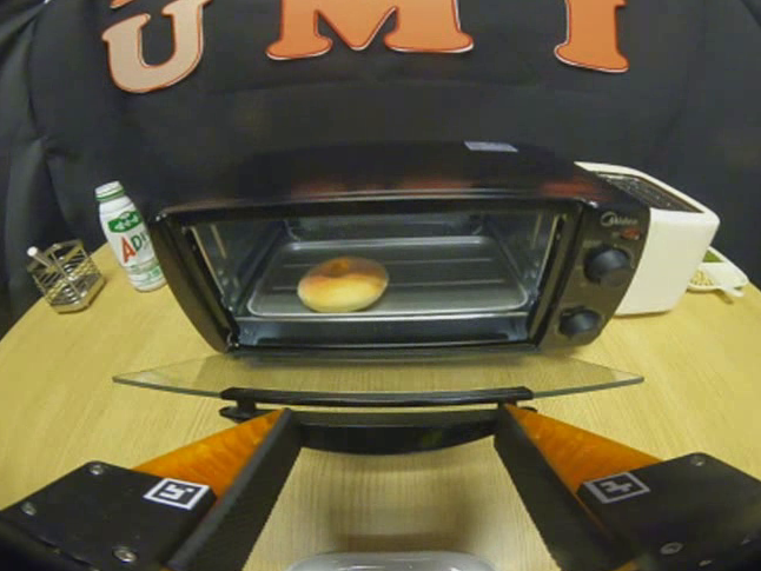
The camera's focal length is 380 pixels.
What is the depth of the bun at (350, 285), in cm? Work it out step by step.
Real span ≈ 7.8 cm
Edge pixels: (298, 285), (388, 285)
Span in the image = 388 - 298 = 90 px
Depth = focal length × real span / span in the image = 380 × 7.8 / 90 = 32.9 cm
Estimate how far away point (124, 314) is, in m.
0.441
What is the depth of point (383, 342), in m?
0.340
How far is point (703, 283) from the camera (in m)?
0.430
